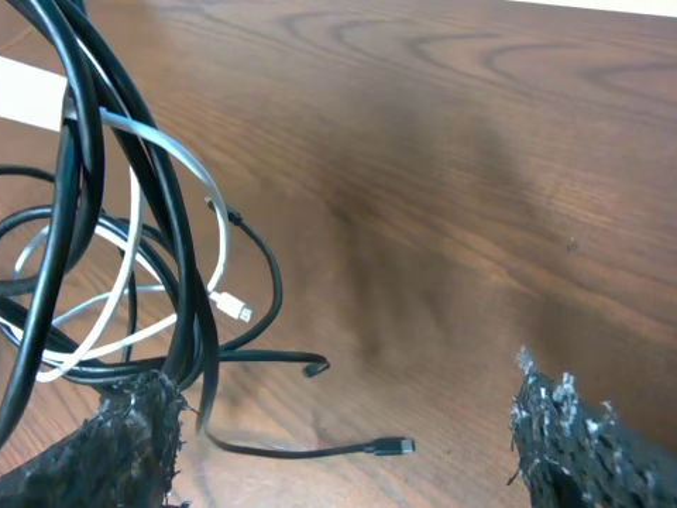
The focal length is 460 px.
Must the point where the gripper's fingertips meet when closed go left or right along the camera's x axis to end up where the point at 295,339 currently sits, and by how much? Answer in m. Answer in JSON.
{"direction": "left", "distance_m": 0.034}

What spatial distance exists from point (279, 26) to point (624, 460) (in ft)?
2.211

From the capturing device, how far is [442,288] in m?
0.362

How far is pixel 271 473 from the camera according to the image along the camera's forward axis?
1.050 feet

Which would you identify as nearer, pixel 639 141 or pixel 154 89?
pixel 639 141

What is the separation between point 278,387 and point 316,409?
0.036 m

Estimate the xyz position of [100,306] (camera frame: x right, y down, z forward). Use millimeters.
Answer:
(-228, 51, 436)

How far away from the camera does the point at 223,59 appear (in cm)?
61.7

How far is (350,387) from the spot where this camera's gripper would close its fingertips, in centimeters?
25.3

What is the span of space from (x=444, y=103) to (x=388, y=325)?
0.248m

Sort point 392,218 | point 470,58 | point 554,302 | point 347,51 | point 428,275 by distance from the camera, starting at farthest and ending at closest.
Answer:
point 347,51 → point 470,58 → point 392,218 → point 428,275 → point 554,302

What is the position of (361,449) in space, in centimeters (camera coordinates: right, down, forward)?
(1.6, 13.4, 31.4)

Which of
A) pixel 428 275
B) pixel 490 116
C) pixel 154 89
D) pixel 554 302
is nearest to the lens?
pixel 554 302

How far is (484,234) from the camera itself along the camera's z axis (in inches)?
14.90

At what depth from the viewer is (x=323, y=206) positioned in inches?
17.20

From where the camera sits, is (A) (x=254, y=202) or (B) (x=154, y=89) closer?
(A) (x=254, y=202)

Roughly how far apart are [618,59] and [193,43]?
1.781 ft

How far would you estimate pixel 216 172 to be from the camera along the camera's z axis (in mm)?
499

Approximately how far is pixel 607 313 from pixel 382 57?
37.2 cm

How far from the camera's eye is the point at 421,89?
1.604ft

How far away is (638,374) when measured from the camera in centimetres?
29.7

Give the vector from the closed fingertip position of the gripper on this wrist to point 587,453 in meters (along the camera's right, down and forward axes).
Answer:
(0.038, -0.004, -0.027)

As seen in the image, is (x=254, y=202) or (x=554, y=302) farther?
(x=254, y=202)

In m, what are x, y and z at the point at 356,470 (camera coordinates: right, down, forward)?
(0.012, 0.146, 0.308)

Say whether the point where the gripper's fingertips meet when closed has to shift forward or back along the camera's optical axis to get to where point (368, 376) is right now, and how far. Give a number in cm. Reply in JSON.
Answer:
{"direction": "forward", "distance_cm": 24.5}

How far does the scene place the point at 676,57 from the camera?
427 mm

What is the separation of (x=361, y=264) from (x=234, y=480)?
0.626ft
